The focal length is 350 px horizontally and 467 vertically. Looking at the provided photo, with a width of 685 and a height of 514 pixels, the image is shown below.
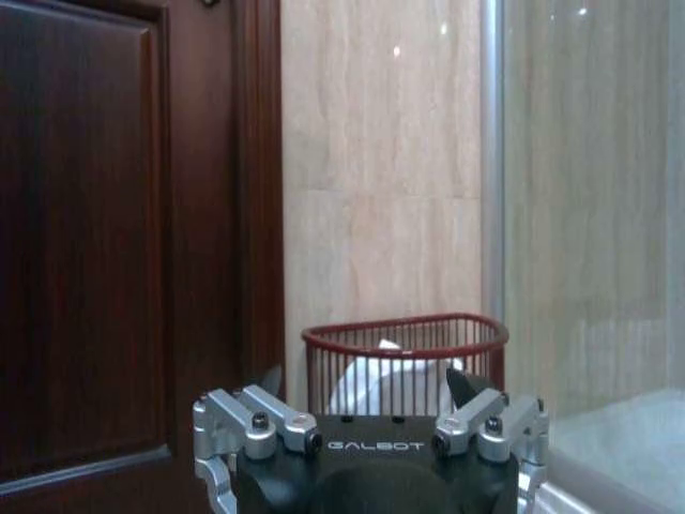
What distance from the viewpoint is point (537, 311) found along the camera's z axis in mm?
759

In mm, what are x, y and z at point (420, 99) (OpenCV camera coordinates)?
(166, -278, 799)

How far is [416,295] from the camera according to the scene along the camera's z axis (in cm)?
79.1

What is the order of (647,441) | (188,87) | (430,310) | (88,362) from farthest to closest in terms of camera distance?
(430,310)
(188,87)
(88,362)
(647,441)

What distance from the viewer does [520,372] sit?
0.798 meters

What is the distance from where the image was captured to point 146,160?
66.1 cm

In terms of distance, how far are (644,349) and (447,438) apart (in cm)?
65.4

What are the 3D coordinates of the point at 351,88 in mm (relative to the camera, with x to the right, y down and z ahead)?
(7, -270, 727)

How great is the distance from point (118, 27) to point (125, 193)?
9.10 inches

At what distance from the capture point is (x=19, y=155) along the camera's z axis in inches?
23.08

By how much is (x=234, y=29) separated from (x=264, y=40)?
88 mm

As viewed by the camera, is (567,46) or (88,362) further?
(567,46)

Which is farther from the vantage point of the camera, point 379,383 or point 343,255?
point 343,255

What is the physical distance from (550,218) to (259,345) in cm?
62.8

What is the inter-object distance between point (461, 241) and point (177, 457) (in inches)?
28.38

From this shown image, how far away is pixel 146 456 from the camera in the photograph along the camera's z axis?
66.5 centimetres

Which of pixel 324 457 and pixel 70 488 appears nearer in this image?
pixel 324 457

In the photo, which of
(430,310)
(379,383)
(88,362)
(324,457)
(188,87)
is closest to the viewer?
(324,457)

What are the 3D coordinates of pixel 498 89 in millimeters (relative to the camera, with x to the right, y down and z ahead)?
(366, -312, 844)

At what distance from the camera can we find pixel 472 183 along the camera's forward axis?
86.1cm

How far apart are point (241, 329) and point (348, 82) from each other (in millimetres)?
432

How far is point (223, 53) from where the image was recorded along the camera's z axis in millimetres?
713

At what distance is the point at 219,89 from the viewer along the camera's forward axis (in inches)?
28.01
